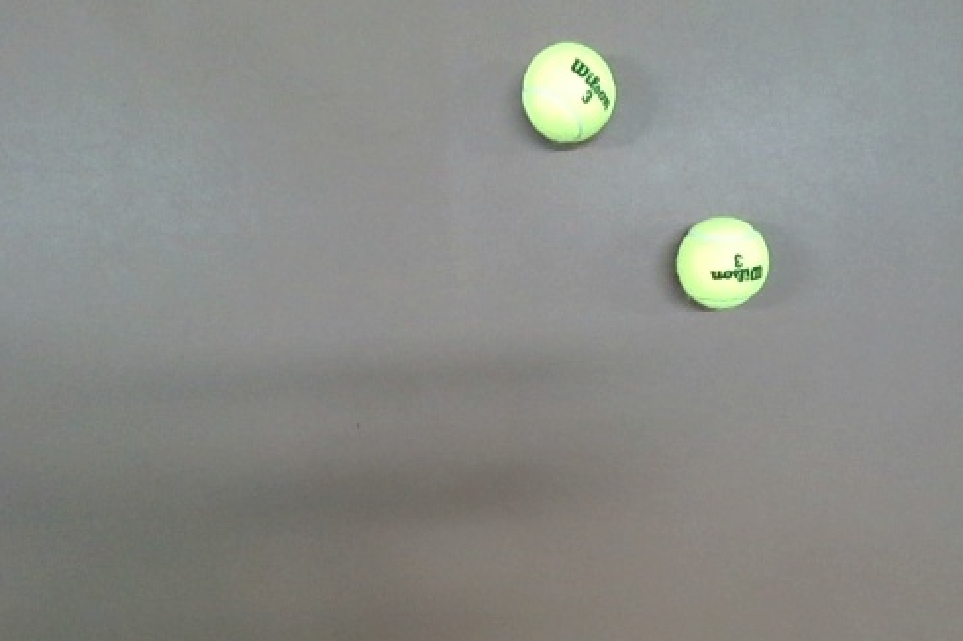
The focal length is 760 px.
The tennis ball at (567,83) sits 52.5 centimeters from the camera.
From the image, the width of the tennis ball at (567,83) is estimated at 6.5 centimeters.
